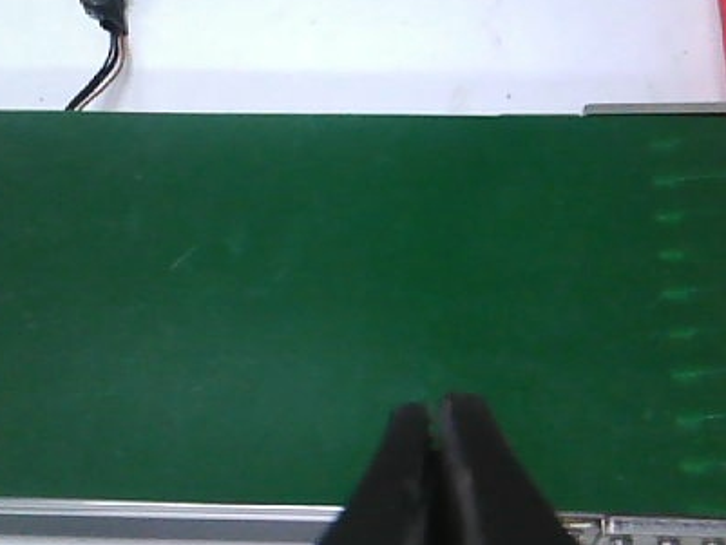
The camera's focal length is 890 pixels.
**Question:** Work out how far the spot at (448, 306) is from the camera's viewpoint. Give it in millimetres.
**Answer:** approximately 308 millimetres

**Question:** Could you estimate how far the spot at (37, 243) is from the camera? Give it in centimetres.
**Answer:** approximately 33.6 centimetres

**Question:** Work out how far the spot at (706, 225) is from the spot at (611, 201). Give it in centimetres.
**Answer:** approximately 3.4 centimetres

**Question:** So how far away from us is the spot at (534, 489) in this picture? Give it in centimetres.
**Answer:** approximately 9.0 centimetres

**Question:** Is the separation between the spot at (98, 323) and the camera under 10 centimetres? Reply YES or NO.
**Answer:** NO

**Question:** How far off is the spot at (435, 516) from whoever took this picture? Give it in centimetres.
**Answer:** approximately 8.9 centimetres

